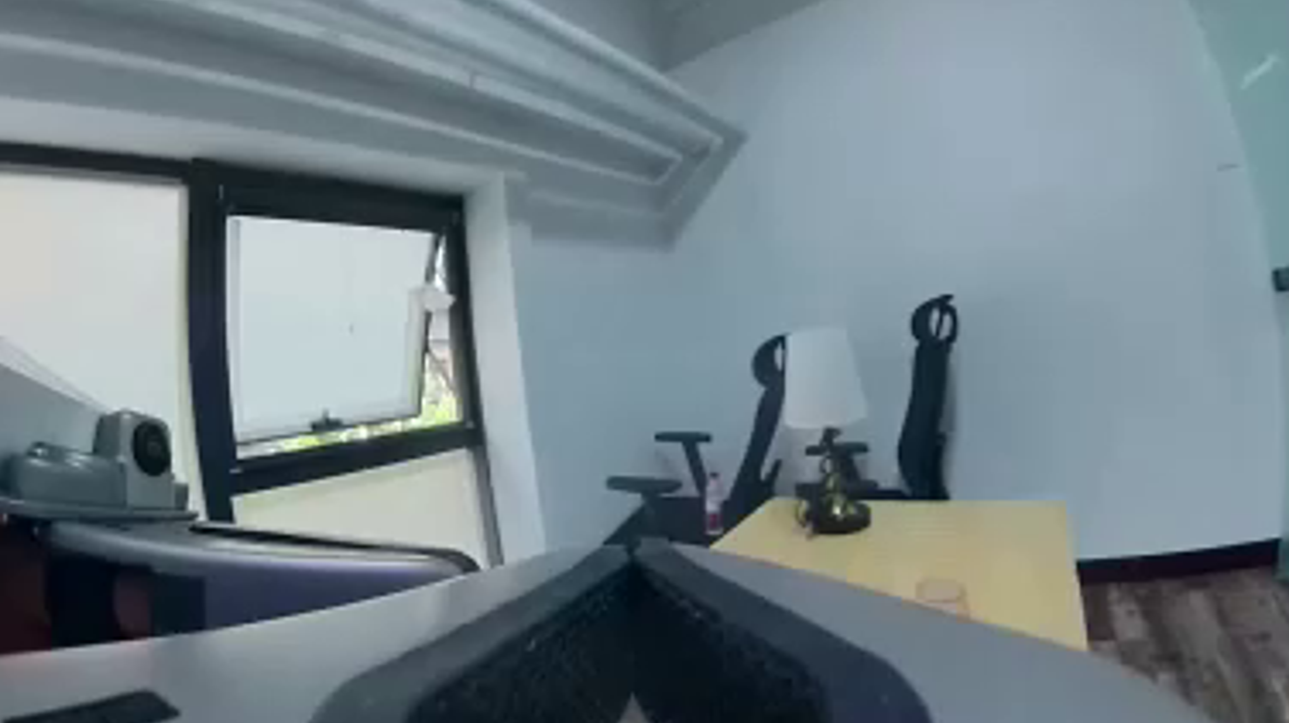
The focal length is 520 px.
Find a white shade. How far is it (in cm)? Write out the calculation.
Position in the image: (821, 364)
Edges: (824, 327), (824, 426)
Apparent size = 426 - 327 = 99 px
True size ≈ 17.9 cm
Depth = focal length × true size / apparent size = 520 × 17.9 / 99 = 94.0 cm
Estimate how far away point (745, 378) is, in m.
2.250
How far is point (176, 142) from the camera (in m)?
1.102
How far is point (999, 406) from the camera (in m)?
1.597
